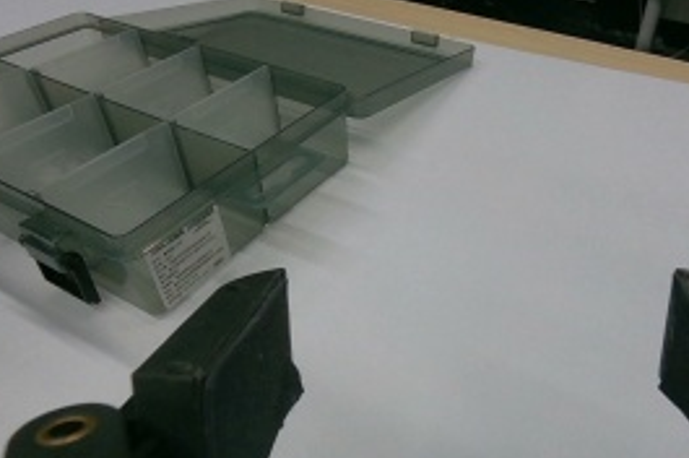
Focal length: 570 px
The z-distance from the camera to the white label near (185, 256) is 21.1 centimeters.
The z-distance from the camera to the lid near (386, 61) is 37.5 centimeters.
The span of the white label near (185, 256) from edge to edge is 3.3 centimeters.
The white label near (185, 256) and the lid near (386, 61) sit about 22.1 centimeters from each other.
